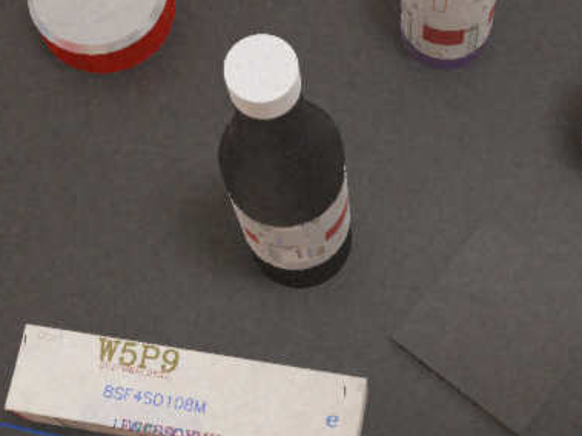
From where the picture was taken, point (529, 297) is about 66.5cm away.
The camera is separated from point (206, 363) by 63.7cm.
The z-distance from the camera to point (205, 45) is 74.1cm.
The depth of point (576, 424) is 65.0cm.
A straight line from point (34, 395) to point (160, 386) would be 6.8cm long.
